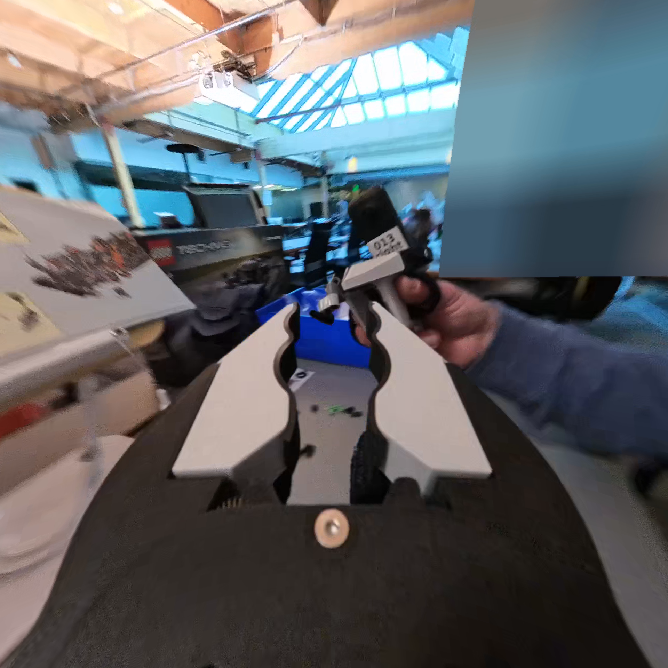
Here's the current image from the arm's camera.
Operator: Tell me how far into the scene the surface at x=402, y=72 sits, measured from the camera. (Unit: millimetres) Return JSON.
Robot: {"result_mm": 4965}
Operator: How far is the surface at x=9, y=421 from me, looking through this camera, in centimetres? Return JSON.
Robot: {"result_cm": 140.6}
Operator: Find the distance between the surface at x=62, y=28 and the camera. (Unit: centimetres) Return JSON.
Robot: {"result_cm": 369.1}
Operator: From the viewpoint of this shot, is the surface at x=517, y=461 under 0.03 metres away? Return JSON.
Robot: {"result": false}
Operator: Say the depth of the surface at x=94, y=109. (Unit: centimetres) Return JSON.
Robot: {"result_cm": 498.4}
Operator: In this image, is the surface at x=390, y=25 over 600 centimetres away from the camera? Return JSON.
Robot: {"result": false}
